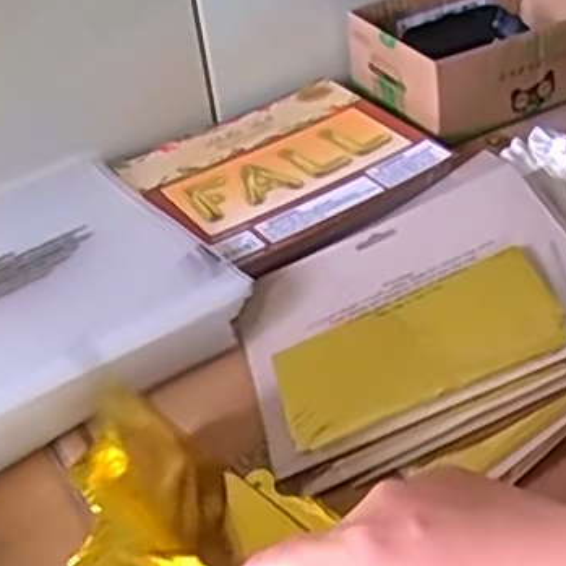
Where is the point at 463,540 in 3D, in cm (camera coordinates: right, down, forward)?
(6.3, 9.1, 33.2)

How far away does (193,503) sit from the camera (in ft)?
1.443

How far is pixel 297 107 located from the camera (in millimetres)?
751

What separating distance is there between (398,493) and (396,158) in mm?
361

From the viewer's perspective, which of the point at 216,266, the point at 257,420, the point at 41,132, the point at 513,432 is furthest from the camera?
the point at 41,132

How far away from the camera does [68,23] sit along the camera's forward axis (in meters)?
0.742

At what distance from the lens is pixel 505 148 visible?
695 millimetres

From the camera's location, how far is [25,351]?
1.827 ft

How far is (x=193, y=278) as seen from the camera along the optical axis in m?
0.577

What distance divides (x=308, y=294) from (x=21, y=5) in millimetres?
358

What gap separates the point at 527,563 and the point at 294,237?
12.83 inches

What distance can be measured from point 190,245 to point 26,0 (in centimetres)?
27.6

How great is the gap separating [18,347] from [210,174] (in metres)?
0.200

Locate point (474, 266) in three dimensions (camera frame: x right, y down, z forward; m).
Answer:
(0.106, -0.009, 0.521)

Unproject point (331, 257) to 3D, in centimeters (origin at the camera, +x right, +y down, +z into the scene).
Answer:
(3.0, -1.6, 59.0)

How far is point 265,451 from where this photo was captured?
0.498 m

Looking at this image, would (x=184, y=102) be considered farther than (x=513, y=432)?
Yes

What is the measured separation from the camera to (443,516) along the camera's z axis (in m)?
0.344

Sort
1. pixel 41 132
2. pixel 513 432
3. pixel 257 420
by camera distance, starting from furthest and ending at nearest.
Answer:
1. pixel 41 132
2. pixel 257 420
3. pixel 513 432

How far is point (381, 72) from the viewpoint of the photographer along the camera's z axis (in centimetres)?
74.0

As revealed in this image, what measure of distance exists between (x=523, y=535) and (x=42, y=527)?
0.262 metres

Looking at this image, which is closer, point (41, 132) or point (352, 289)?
point (352, 289)

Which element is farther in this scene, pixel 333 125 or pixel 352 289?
pixel 333 125
